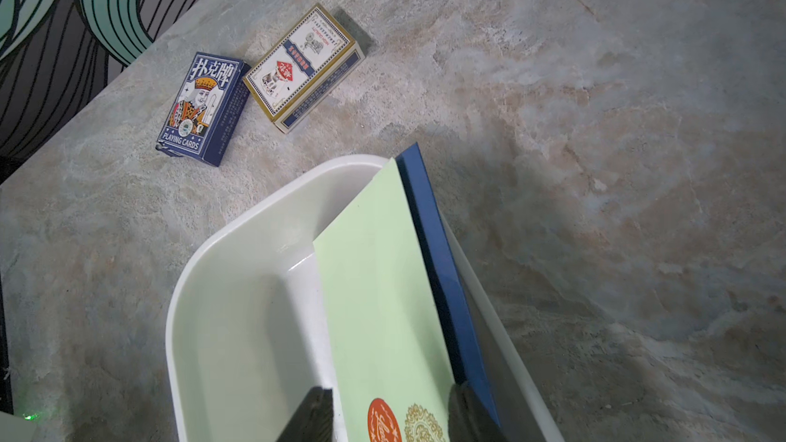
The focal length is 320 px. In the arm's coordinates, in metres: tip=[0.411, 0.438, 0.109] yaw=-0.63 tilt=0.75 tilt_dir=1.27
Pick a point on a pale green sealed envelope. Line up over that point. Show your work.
Pale green sealed envelope: pixel (383, 323)
Spot straight below the gripper: (408, 380)
Error right in the picture ≈ -0.014 m
Error up in the picture ≈ 0.019 m
Picture right, in the arm's axes = (cos(yaw), sin(yaw)) = (cos(-0.63), sin(-0.63)) = (0.808, -0.589)
Picture up, in the arm's axes = (-sin(yaw), cos(yaw)) = (0.589, 0.808)
Move = error right · picture right + error up · picture up = -0.014 · (0.808, -0.589) + 0.019 · (0.589, 0.808) = (0.000, 0.024) m
Target = tip + move = (0.411, 0.438) + (0.000, 0.024) = (0.411, 0.462) m
Length of the move = √(0.000² + 0.024²) = 0.024 m
Lined up before moving (within 0.02 m)? 0.024 ≥ 0.02, so no
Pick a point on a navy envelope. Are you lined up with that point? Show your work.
Navy envelope: pixel (437, 255)
Spot straight below the gripper: (408, 380)
Error right in the picture ≈ 0.014 m
Error up in the picture ≈ 0.044 m
Picture right, in the arm's axes = (cos(yaw), sin(yaw)) = (cos(-0.63), sin(-0.63)) = (0.808, -0.589)
Picture up, in the arm's axes = (-sin(yaw), cos(yaw)) = (0.589, 0.808)
Move = error right · picture right + error up · picture up = 0.014 · (0.808, -0.589) + 0.044 · (0.589, 0.808) = (0.037, 0.027) m
Target = tip + move = (0.411, 0.438) + (0.037, 0.027) = (0.448, 0.465) m
Length of the move = √(0.037² + 0.027²) = 0.046 m
Lined up (within 0.02 m)? 0.046 ≥ 0.02, so no
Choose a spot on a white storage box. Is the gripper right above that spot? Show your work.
White storage box: pixel (236, 314)
Spot straight below the gripper: (408, 380)
Error right in the picture ≈ -0.129 m
Error up in the picture ≈ 0.020 m
Picture right, in the arm's axes = (cos(yaw), sin(yaw)) = (cos(-0.63), sin(-0.63)) = (0.808, -0.589)
Picture up, in the arm's axes = (-sin(yaw), cos(yaw)) = (0.589, 0.808)
Move = error right · picture right + error up · picture up = -0.129 · (0.808, -0.589) + 0.020 · (0.589, 0.808) = (-0.092, 0.092) m
Target = tip + move = (0.411, 0.438) + (-0.092, 0.092) = (0.319, 0.530) m
Length of the move = √((-0.092)² + 0.092²) = 0.130 m
Lined up (within 0.02 m)? 0.130 ≥ 0.02, so no
